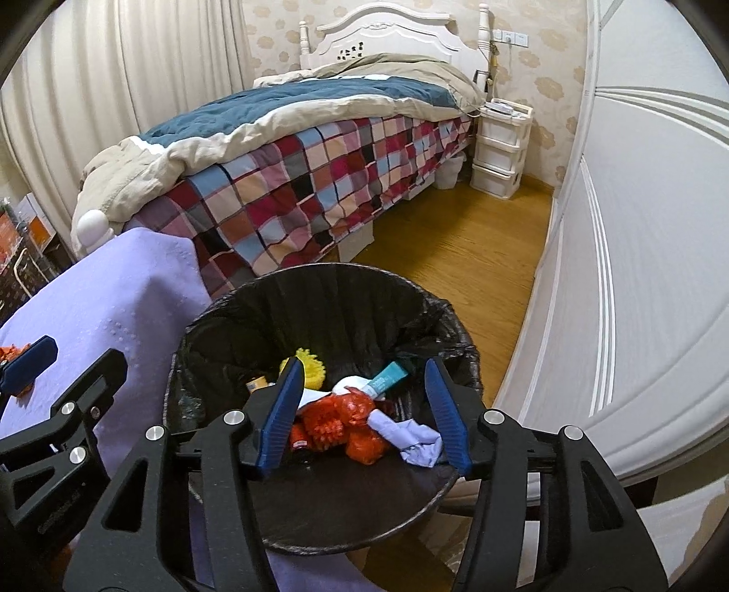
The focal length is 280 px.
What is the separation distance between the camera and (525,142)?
4.254 ft

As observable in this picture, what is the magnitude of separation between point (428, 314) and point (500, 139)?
59.28 inches

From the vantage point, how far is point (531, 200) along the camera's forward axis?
4.852 feet

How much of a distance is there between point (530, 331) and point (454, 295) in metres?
0.357

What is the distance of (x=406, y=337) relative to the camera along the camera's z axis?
0.287m

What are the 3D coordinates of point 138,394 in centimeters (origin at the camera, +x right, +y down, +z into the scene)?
(-18.4, 8.1, 16.1)

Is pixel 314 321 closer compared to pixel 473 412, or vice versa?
pixel 473 412

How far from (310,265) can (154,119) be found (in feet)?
6.818

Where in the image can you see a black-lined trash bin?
[319,273]

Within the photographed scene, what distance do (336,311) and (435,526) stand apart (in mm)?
440

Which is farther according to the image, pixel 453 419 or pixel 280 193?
pixel 280 193

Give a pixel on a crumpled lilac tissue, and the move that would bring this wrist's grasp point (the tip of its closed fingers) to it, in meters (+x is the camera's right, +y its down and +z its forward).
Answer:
[410,439], offset (0.037, 0.088, 0.085)

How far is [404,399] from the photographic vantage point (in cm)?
30.9

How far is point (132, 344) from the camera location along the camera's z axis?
0.173 metres

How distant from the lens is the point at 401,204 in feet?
4.687

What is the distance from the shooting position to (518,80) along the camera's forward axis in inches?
45.93

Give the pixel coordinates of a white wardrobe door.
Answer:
(638,273)

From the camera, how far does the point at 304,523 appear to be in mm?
154

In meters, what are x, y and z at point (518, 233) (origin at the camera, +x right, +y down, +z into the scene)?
(0.777, -0.306, 1.255)

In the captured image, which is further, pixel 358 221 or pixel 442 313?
pixel 358 221
